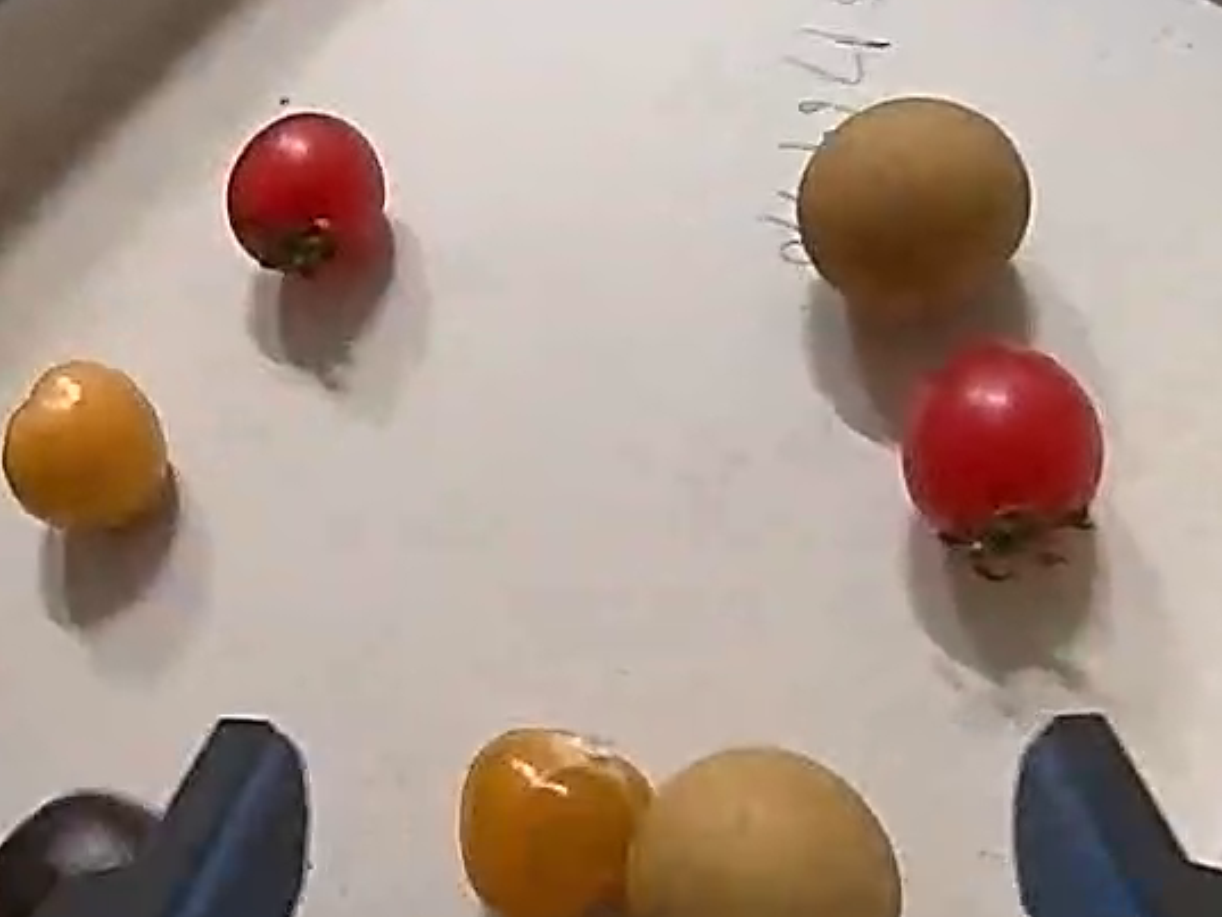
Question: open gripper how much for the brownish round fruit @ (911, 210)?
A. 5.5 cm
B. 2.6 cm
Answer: B.

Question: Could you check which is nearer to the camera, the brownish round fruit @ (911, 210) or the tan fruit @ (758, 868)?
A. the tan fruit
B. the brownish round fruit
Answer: A.

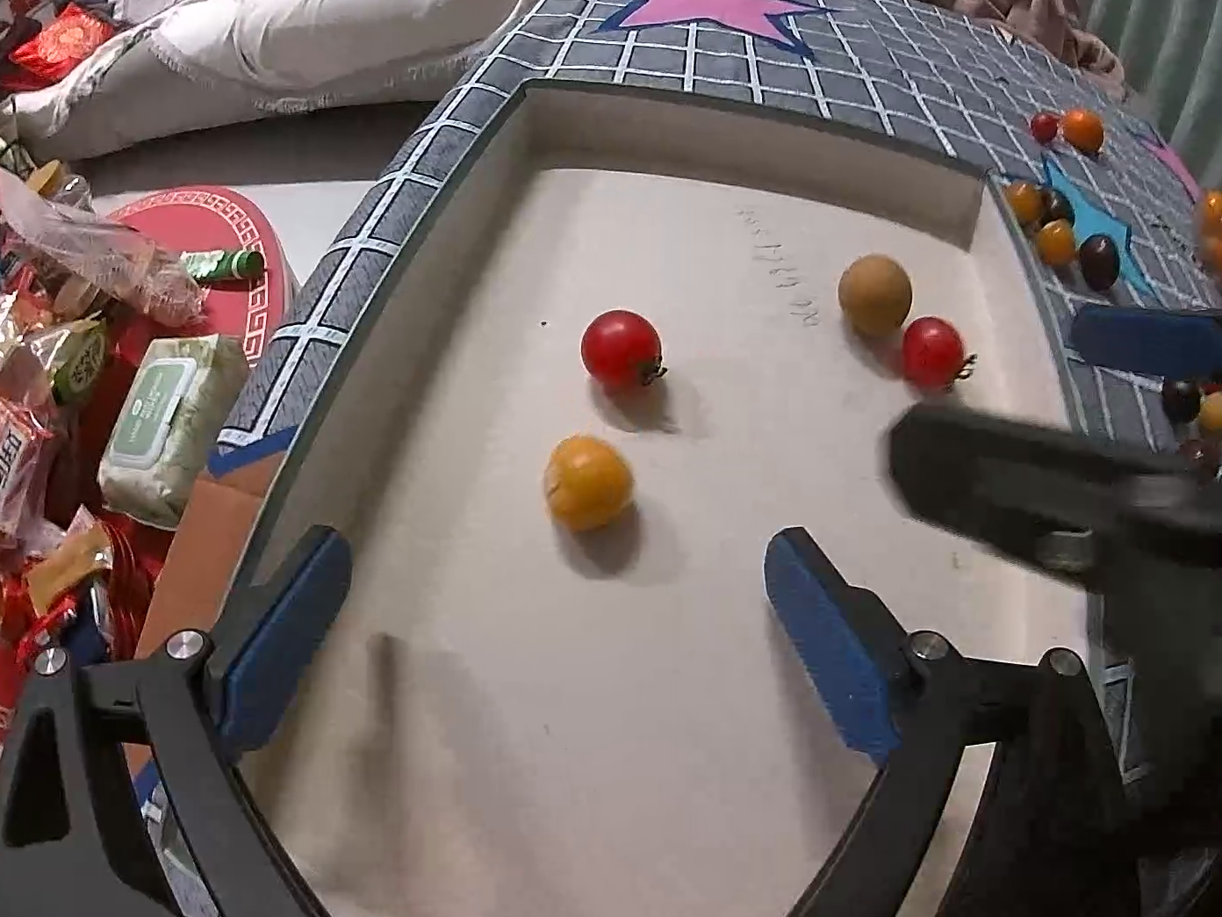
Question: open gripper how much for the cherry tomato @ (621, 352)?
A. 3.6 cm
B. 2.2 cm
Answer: B.

